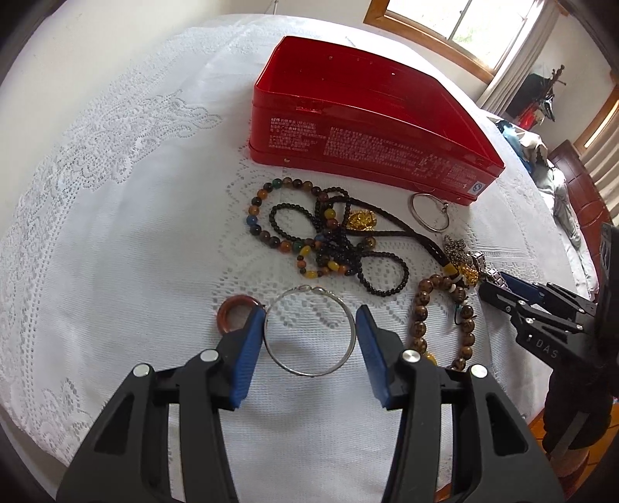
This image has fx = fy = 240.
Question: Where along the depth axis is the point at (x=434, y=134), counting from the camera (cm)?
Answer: roughly 15.2 centimetres

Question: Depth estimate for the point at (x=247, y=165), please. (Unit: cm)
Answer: roughly 18.5 centimetres

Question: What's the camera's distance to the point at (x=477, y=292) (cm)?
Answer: roughly 17.6 centimetres

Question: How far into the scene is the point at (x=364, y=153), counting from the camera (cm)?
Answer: roughly 17.6 centimetres

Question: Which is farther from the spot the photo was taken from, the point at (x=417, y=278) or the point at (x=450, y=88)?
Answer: the point at (x=450, y=88)

